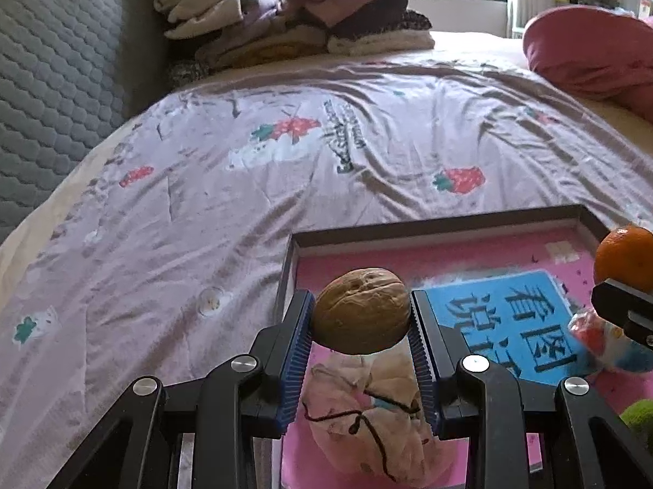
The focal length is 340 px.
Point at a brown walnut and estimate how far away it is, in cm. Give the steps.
Location: (360, 310)
Edge pixels: (311, 315), (411, 308)
Apparent span = √((411 - 311)² + (315 - 308)²) = 100 px
True span ≈ 3.2 cm
Distance = focal length × true span / apparent span = 340 × 3.2 / 100 = 10.9 cm
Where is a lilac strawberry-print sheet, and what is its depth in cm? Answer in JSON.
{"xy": [259, 188], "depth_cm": 40.2}
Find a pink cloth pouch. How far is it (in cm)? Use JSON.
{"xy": [377, 423], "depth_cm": 14.0}
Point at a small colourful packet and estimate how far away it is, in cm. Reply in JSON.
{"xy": [606, 344], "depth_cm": 16.8}
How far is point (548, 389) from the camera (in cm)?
6.9
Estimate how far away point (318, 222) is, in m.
0.352
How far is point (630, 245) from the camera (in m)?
0.113
